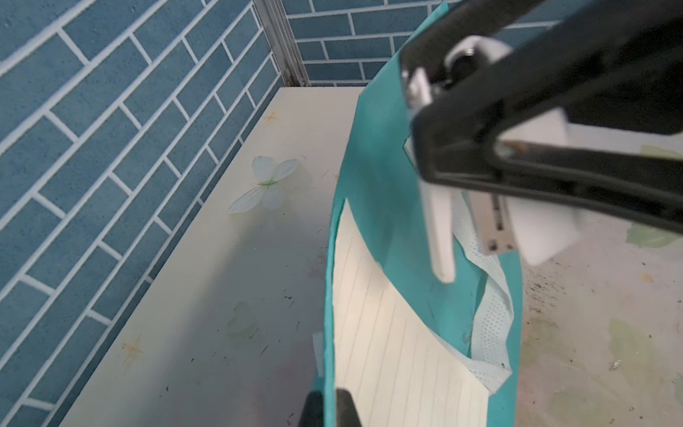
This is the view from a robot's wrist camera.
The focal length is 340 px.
### Pixel (248,99) — depth (m)? No need to be exact. Tell me briefly.
It's 0.57 meters away.

### If you stretched a string from pixel (248,99) straight to pixel (194,43), how long would it be (m)? No need to be exact. Tell me briefly.
Somewhere around 0.13 meters.

### i need the depth for pixel (194,43)
In m, please. No need to be exact. Tell me briefly.
Depth: 0.46 meters.

### Checking: how far is pixel (210,9) from pixel (47,393) (m)? No need to be exact. Tell me briefly.
Approximately 0.48 meters.

### Pixel (229,101) or pixel (47,393), which one's closer? Tell me briefly.
Pixel (47,393), it seems.

### How far apart, point to point, are pixel (74,284) and pixel (264,340) (m)? No need to be exact. Tell me briefly.
About 0.22 meters, straight-line.

### Tell me the distance from the camera to pixel (210,9). In m, please. No need to be exact. Tell me briefly.
It's about 0.47 meters away.

